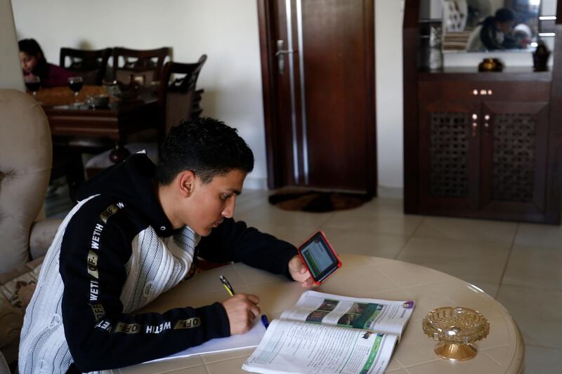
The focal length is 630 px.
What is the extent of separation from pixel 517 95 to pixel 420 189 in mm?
761

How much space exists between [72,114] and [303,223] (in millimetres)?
1441

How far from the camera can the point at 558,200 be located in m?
3.45

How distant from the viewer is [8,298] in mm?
1757

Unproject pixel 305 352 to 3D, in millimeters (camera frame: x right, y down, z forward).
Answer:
(48, 328, 1254)

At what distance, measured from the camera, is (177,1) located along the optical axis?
4512 millimetres

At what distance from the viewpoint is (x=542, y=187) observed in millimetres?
3475

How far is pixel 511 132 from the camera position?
3469mm

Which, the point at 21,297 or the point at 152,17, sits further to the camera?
the point at 152,17

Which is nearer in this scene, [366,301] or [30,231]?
[366,301]

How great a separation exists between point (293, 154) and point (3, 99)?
273 centimetres

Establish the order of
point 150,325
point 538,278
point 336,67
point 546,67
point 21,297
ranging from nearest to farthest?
1. point 150,325
2. point 21,297
3. point 538,278
4. point 546,67
5. point 336,67

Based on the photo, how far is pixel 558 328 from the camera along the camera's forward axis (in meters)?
2.43

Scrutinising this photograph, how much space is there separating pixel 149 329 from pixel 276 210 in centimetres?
282

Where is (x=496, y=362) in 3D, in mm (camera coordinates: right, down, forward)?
(400, 326, 1178)

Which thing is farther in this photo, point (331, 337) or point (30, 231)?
point (30, 231)

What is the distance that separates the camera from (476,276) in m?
2.93

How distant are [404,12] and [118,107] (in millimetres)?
1664

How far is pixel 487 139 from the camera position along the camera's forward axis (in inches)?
139

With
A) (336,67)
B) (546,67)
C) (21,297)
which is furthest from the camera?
(336,67)

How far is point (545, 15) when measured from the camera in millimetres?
3555

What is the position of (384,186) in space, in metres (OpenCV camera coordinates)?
(0.69, 0.00, 4.24)

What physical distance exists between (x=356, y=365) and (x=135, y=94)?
272 cm
